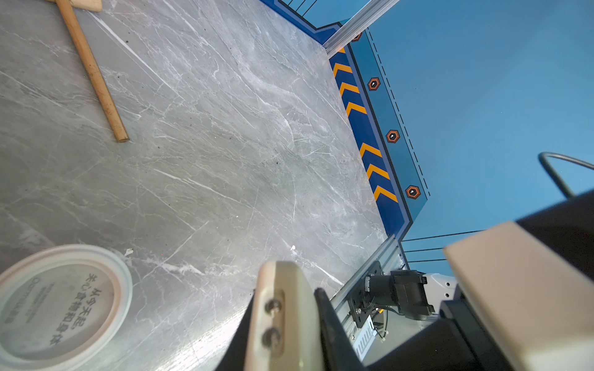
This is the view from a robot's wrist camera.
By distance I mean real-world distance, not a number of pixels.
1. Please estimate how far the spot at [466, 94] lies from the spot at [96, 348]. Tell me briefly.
Looks like 88 cm.
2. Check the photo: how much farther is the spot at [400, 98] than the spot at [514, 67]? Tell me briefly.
18 cm more distance.
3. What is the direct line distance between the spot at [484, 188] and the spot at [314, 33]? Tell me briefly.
About 73 cm, straight-line.
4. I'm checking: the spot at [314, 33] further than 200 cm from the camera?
No
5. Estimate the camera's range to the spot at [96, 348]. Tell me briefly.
Roughly 13 cm from the viewpoint.
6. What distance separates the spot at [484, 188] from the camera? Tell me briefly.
Its depth is about 61 cm.
